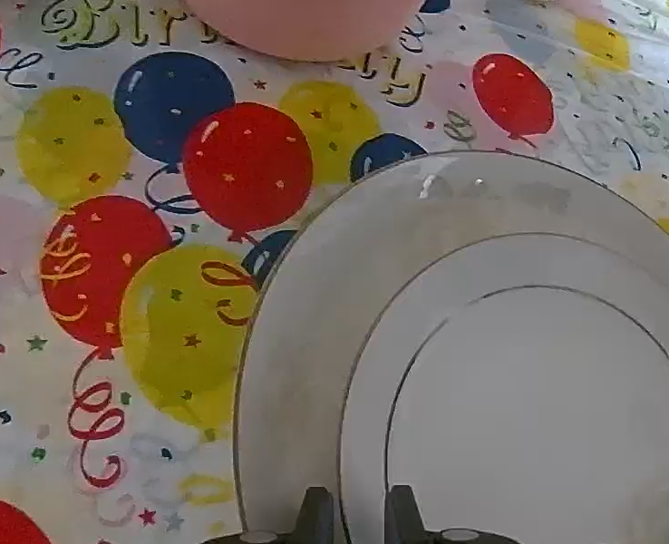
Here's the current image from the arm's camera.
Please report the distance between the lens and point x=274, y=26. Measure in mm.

Approximately 235 millimetres.

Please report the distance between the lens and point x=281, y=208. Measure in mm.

Approximately 226 millimetres.

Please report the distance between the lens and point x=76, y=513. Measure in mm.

Approximately 162 millimetres.

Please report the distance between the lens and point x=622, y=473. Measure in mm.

Approximately 182 millimetres.

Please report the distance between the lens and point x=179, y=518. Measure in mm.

Approximately 171 millimetres.

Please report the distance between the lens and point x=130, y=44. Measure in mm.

Approximately 239 millimetres.

